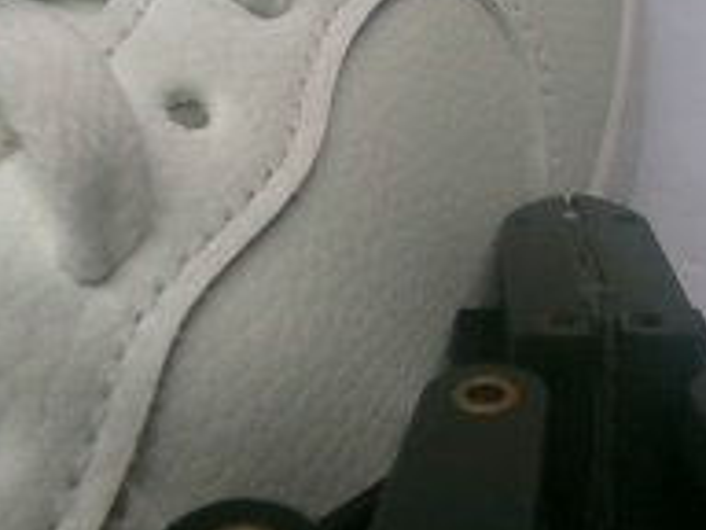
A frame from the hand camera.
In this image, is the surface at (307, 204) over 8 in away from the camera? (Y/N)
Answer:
N
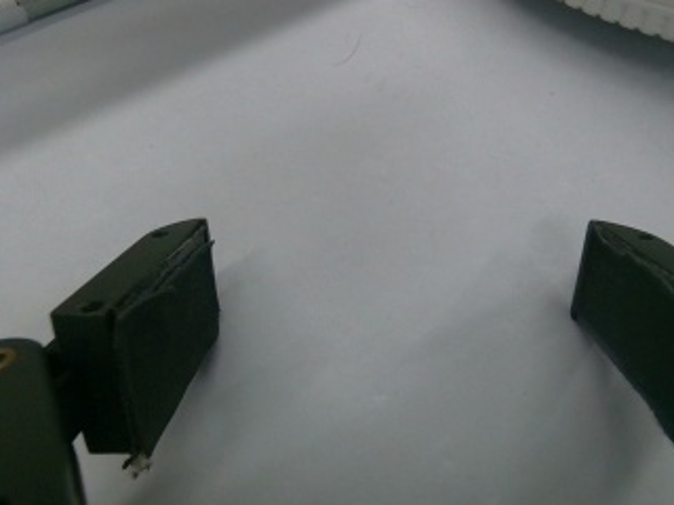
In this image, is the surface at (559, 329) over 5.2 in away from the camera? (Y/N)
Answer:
N
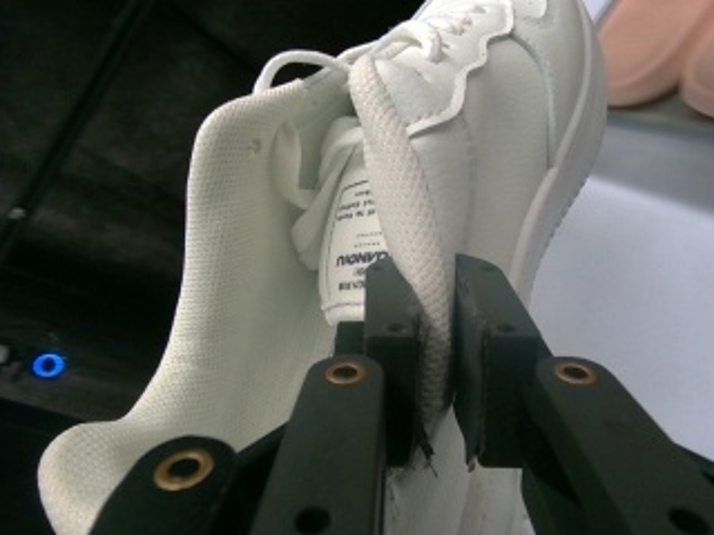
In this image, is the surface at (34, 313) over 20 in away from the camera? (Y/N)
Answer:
Y
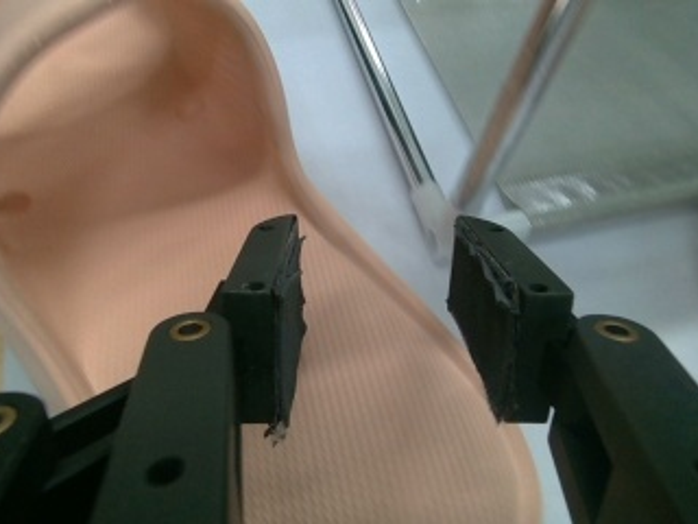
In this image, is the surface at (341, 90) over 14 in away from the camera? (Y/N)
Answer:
N
